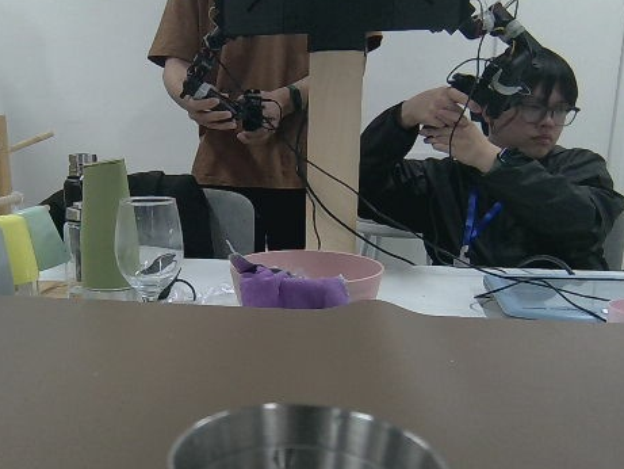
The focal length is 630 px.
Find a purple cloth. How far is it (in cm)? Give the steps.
Pixel: (264, 288)
Edges: (239, 285), (346, 290)
Span in pixels = sqrt((346 - 239)**2 + (290 - 285)**2) = 107 px
Actual span ~ 12.3 cm
Depth = focal length * actual span / span in pixels = 630 * 12.3 / 107 = 72.4 cm
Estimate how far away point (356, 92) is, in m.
1.122
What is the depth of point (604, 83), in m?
2.231
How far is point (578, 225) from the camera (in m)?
1.213
